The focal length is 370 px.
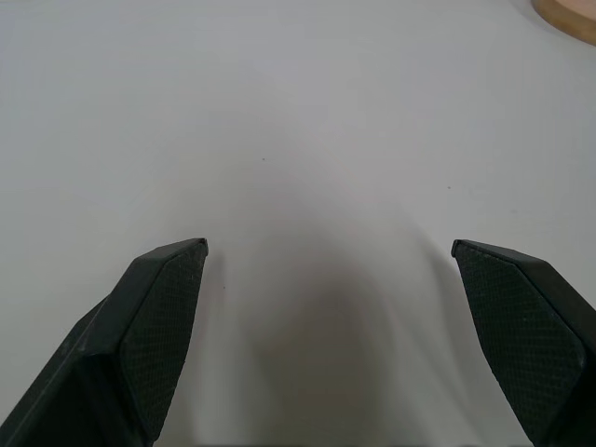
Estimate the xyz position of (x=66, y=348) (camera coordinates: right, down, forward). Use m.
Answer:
(-0.038, 0.020, 0.059)

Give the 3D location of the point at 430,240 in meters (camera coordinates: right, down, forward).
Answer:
(0.048, 0.006, 0.132)

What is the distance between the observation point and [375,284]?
4.82 inches

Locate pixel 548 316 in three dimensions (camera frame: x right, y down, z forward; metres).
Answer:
(0.045, 0.016, 0.065)

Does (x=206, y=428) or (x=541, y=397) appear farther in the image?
(x=206, y=428)

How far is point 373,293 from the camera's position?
0.395 feet

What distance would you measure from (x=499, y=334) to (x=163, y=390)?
2.78 inches

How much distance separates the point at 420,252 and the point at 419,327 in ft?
0.090

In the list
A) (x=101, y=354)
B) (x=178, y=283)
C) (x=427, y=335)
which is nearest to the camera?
(x=101, y=354)

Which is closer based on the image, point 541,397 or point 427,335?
point 541,397

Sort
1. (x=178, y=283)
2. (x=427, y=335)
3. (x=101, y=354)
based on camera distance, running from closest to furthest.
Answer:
1. (x=101, y=354)
2. (x=178, y=283)
3. (x=427, y=335)

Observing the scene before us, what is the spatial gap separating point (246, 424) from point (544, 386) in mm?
69

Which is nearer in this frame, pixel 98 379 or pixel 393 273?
pixel 98 379

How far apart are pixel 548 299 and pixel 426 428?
5.3cm

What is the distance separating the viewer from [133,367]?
61 mm

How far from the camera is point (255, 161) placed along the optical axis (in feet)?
0.491

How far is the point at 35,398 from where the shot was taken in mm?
52

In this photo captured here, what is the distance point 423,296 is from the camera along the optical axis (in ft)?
0.392

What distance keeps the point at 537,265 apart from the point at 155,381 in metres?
0.079

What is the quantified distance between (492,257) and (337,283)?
0.050 m

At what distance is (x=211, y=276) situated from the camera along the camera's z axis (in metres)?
0.122

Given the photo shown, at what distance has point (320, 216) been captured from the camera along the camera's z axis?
0.451ft

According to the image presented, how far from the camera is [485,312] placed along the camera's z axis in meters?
0.086
